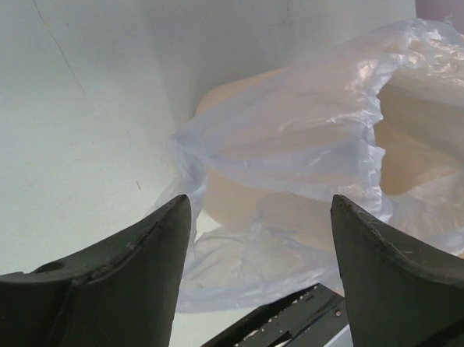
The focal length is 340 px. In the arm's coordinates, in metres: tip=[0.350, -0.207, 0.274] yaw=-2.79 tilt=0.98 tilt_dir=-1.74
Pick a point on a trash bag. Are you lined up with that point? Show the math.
Trash bag: at (267, 162)
Spot straight below the gripper: (116, 164)
Error right in the image ≈ 0.030 m
Error up in the image ≈ 0.015 m
Image right, in the arm's axes = (cos(yaw), sin(yaw)) = (cos(-2.79), sin(-2.79)) = (-0.939, -0.344)
Image up, in the arm's axes = (-sin(yaw), cos(yaw)) = (0.344, -0.939)
Move = error right * image right + error up * image up = 0.030 * (-0.939, -0.344) + 0.015 * (0.344, -0.939) = (-0.023, -0.024) m
Target = tip + move = (0.350, -0.207) + (-0.023, -0.024) = (0.327, -0.231) m
Distance to move = sqrt((-0.023)^2 + (-0.024)^2) = 0.033 m
Lined up (within 0.02 m)? 0.033 >= 0.02, so no
